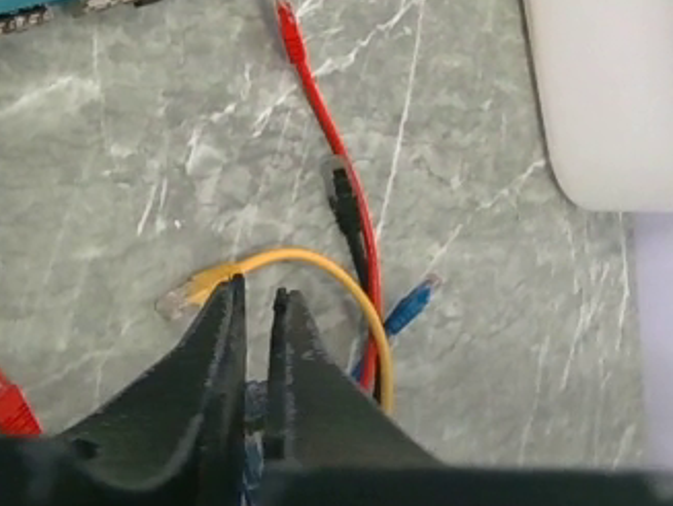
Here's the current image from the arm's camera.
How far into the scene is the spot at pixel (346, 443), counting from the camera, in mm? about 81 mm
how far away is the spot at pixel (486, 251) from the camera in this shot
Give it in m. about 0.578 m
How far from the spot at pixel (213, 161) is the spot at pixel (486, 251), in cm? about 26.5 cm
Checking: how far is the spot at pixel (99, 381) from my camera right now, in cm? about 32.4 cm
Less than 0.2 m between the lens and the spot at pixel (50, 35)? no
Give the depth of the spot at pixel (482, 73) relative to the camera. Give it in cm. about 58.6 cm
